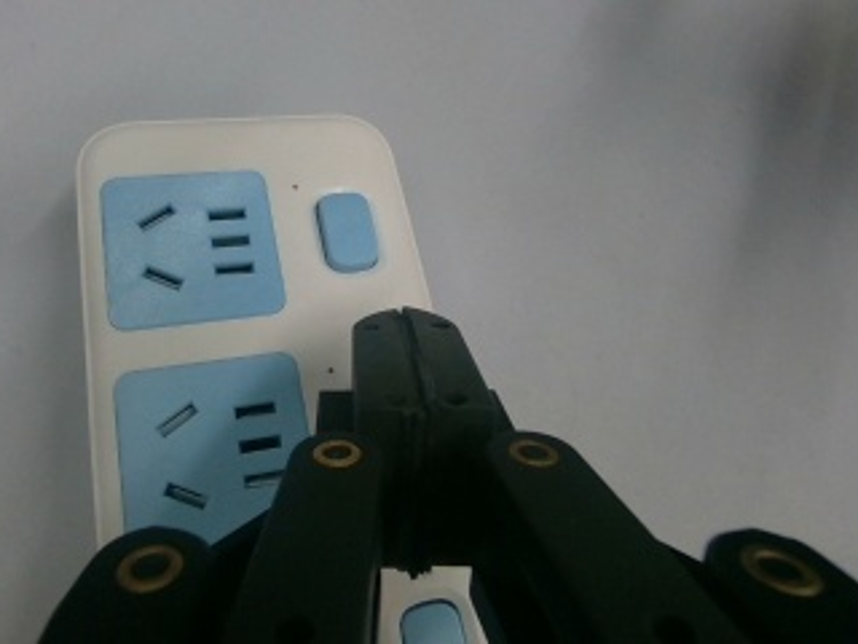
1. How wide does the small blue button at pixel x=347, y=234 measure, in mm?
Roughly 11 millimetres.
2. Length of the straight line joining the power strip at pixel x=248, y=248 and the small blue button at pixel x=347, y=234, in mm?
Roughly 22 millimetres.
